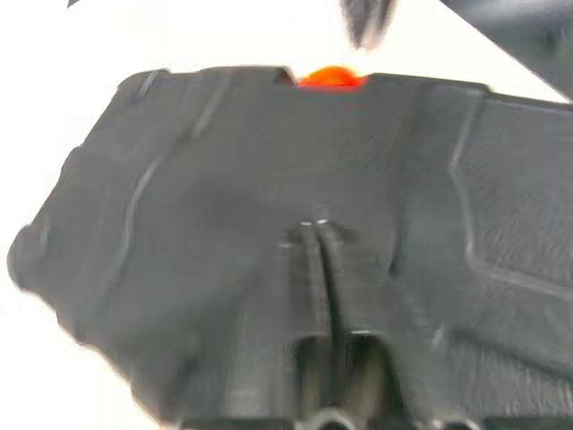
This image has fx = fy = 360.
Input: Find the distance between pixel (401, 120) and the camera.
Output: 4.9 in.
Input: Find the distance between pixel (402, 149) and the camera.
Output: 4.6 in.
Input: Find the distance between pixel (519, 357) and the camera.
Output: 3.1 in.
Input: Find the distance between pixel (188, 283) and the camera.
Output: 4.8 in.
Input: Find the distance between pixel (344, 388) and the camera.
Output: 2.4 in.
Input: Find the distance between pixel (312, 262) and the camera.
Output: 2.8 in.
